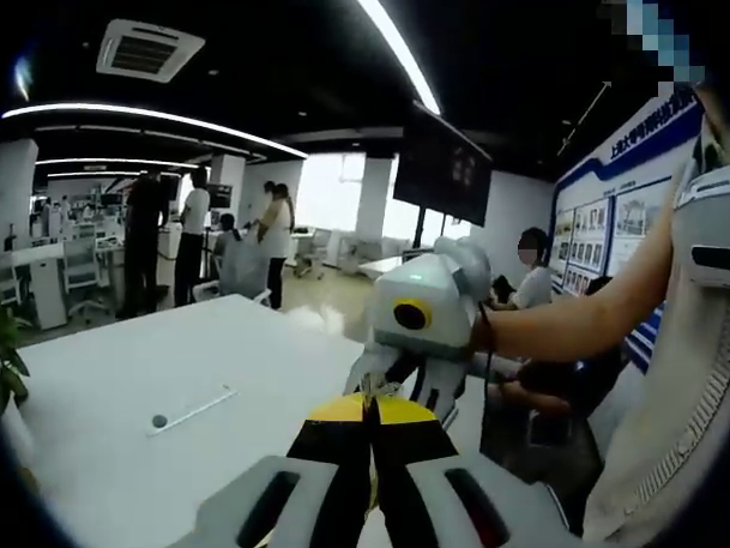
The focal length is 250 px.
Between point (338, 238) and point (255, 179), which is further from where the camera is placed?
point (255, 179)

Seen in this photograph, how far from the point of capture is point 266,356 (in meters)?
0.72

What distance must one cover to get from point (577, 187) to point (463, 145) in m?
3.02

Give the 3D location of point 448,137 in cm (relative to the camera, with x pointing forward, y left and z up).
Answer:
(81.6, -31.2, 51.3)

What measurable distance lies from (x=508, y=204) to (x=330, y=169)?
3.82 m

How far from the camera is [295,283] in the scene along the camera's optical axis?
430.6 centimetres

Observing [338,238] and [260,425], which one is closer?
[260,425]

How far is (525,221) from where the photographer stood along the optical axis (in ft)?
12.79

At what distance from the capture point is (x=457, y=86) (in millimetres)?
2130

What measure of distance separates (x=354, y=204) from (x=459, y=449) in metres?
5.11

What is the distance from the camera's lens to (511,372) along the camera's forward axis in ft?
3.26

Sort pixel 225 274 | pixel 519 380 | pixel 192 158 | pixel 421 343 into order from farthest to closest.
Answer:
pixel 192 158, pixel 225 274, pixel 519 380, pixel 421 343

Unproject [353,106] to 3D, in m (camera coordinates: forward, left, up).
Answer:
(3.193, 0.189, 2.502)

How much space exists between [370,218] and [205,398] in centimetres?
485.2

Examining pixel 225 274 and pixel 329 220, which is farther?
pixel 329 220

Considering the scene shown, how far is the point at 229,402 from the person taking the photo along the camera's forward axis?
48.6 centimetres

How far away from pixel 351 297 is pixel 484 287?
3.85 meters

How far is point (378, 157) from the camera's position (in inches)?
194.85

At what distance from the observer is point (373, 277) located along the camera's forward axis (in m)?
2.38

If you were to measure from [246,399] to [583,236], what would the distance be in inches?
132.61

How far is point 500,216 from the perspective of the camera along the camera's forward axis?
13.464 ft

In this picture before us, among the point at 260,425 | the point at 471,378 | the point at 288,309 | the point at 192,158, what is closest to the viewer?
the point at 260,425

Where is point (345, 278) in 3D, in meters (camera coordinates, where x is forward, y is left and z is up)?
(5.111, 0.387, -0.096)
